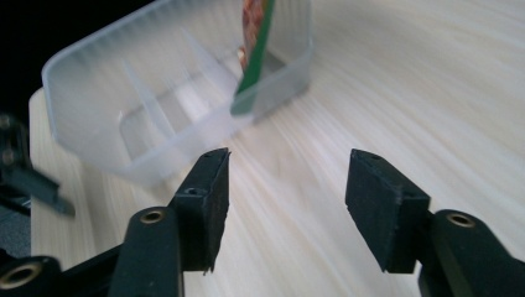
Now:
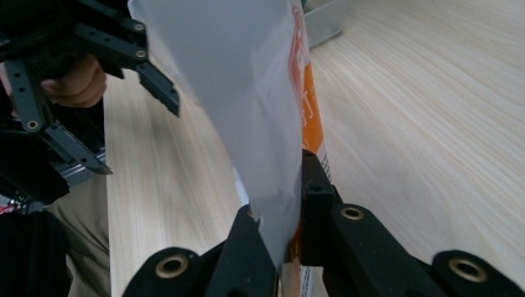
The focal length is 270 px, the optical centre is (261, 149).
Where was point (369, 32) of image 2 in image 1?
[337, 87]
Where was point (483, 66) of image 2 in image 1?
[464, 139]
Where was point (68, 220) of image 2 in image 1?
out of view
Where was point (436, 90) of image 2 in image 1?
[416, 173]
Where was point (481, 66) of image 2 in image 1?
[461, 139]
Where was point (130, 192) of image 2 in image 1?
out of view
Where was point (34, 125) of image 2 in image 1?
moved
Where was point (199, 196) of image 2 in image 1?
out of view
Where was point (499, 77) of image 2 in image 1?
[482, 155]
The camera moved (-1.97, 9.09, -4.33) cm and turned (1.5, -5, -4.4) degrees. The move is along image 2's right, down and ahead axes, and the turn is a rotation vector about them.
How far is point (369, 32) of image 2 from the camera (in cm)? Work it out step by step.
Match in image 1: (337, 87)
Lens distortion: small
Corrected for the turn = (337, 87) rotated by (-1.5, 5, 4.4) degrees = (367, 100)
Shift in y = 100 - 32 = 68 px
Pixels from centre = 100 - 149 = -49 px
Depth = (focal length * move down - pixels from centre * move ahead) / shift = (270 * 9.09 - (-49) * (-4.33)) / 68 = (2454.3 - 212.17) / 68 = 2242.13 / 68 = 33.0 cm
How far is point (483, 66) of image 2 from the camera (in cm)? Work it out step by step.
Match in image 1: (464, 139)
Lens distortion: small
Corrected for the turn = (464, 139) rotated by (-1.5, 5, 4.4) degrees = (503, 163)
Shift in y = 163 - 66 = 97 px
Pixels from centre = 163 - 149 = 14 px
Depth = (focal length * move down - pixels from centre * move ahead) / shift = (270 * 9.09 - 14 * (-4.33)) / 97 = (2454.3 - (-60.62)) / 97 = 2514.92 / 97 = 25.9 cm
